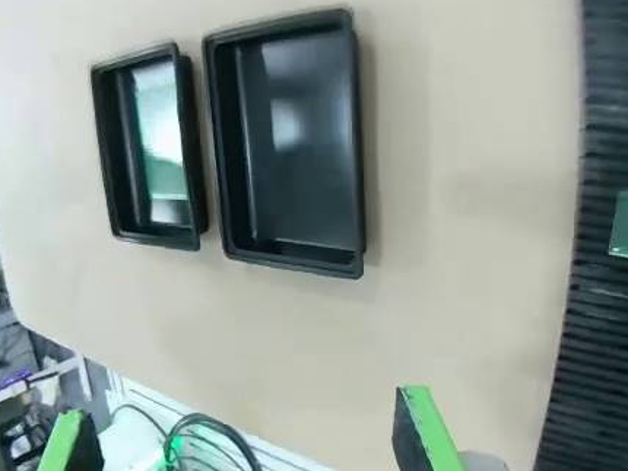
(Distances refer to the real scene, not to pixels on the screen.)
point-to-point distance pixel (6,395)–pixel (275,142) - 2456 millimetres
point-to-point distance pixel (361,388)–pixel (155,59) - 353 millimetres
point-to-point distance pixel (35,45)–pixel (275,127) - 424 millimetres
